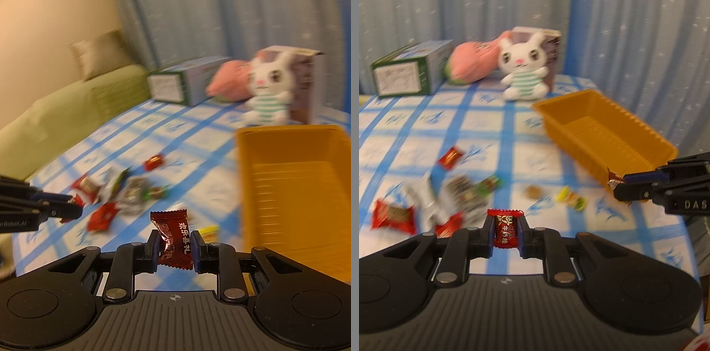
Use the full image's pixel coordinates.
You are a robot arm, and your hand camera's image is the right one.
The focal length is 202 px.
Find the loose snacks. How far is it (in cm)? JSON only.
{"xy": [463, 190], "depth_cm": 29.6}
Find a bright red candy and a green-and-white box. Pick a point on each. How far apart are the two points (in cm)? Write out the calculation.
Bright red candy: pixel (506, 232), depth ≈ 13.2 cm
Green-and-white box: pixel (409, 70), depth ≈ 47.6 cm
Difference in the image plane ≈ 43.0 cm
Depth difference = 47.6 - 13.2 = 34.4 cm
Total distance = √(difference in the image plane² + depth difference²) = √(43.0² + 34.4²) = 55.1 cm
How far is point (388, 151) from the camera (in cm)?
37.4
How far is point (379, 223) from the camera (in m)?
0.228
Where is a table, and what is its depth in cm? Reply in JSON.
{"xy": [484, 113], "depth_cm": 47.2}
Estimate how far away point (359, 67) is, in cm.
92.6
